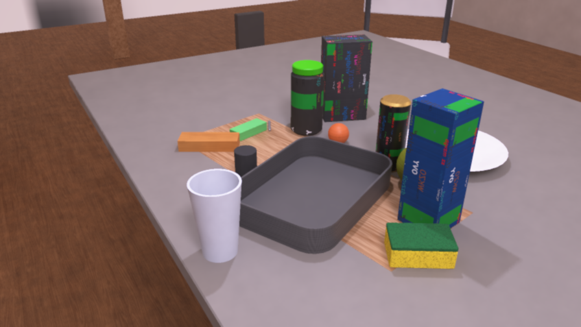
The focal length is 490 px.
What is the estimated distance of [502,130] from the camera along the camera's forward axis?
1060mm

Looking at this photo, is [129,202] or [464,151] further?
[129,202]

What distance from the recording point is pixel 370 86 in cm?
130.1

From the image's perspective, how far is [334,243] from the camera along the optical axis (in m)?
0.70

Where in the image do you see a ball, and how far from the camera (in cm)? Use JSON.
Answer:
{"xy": [338, 132], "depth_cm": 97.1}

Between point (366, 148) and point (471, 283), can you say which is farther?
point (366, 148)

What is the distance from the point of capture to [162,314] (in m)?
1.45

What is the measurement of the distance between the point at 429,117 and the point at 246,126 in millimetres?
465

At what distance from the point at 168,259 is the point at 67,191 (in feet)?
2.23

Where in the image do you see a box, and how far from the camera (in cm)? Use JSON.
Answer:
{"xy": [438, 157], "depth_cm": 66.6}

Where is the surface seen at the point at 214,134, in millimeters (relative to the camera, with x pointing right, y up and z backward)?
(-153, 58, -984)

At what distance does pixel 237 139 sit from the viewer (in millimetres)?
963

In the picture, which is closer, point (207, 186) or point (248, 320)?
point (248, 320)

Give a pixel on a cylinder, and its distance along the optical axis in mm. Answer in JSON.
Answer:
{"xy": [245, 159], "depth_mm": 827}

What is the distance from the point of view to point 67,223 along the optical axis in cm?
185.0

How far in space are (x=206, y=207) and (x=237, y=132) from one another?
399 mm

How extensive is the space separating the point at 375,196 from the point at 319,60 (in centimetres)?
79.9

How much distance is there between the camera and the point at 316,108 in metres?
1.00

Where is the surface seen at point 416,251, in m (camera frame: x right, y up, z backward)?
(0.167, -0.117, -0.652)

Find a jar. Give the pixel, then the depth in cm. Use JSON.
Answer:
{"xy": [307, 97], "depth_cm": 98.5}

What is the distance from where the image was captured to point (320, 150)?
3.074ft
